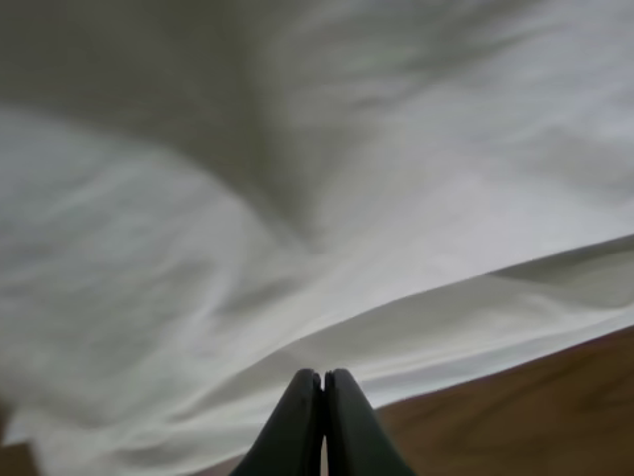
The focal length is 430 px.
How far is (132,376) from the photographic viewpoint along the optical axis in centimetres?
12.3

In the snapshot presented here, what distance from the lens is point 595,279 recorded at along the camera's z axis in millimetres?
166

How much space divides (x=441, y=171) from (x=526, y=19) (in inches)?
1.78

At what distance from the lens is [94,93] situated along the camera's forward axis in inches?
3.71

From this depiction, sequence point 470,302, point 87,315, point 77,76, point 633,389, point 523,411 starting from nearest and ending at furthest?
1. point 77,76
2. point 87,315
3. point 470,302
4. point 523,411
5. point 633,389

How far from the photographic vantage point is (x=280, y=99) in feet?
0.338

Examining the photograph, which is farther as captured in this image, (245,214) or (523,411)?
(523,411)

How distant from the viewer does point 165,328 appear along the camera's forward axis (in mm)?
118

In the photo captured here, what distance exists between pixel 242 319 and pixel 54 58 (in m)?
0.077

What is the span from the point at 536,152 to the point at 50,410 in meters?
0.164

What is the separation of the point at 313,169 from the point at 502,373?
0.173 metres

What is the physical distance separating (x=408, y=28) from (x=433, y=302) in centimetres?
9.5

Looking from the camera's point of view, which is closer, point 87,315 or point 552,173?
point 87,315

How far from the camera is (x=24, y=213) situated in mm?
99

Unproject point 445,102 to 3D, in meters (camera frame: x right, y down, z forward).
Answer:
(0.034, -0.036, 0.113)

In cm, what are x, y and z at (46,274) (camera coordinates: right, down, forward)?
(-6.7, 0.9, 10.7)

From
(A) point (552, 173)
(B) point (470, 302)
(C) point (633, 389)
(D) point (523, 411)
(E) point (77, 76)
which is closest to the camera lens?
(E) point (77, 76)

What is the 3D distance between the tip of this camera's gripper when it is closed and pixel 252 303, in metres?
0.036

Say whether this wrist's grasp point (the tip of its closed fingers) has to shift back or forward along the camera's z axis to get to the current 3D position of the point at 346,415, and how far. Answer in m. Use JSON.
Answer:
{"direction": "back", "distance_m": 0.026}

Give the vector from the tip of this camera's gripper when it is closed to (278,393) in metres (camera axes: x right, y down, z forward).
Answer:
(-0.015, 0.023, 0.061)

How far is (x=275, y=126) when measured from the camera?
0.105m

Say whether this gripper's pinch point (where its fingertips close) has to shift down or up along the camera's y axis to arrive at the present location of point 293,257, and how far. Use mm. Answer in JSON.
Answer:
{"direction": "up", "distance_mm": 29}

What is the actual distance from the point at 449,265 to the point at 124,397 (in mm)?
110

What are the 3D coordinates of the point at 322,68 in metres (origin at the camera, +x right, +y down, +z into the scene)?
(0.001, -0.040, 0.101)

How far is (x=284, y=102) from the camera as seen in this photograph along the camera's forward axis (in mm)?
103

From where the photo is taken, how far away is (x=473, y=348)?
180 mm

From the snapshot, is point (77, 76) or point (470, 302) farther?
point (470, 302)
